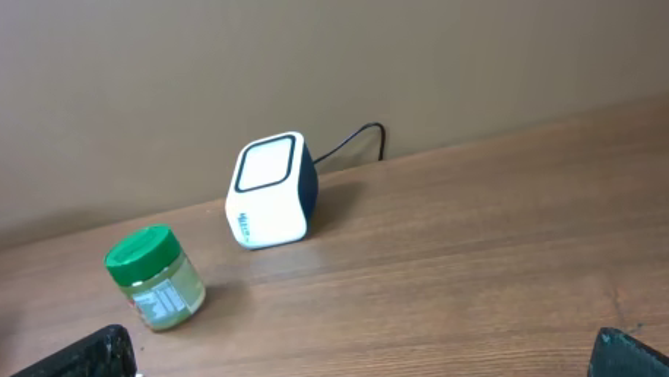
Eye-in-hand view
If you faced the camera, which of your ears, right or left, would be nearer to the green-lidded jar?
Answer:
right
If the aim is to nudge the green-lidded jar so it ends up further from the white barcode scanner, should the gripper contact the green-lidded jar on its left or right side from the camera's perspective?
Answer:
right
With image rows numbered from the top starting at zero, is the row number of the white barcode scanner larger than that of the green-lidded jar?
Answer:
no
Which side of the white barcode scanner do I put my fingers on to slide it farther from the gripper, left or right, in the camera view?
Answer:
right
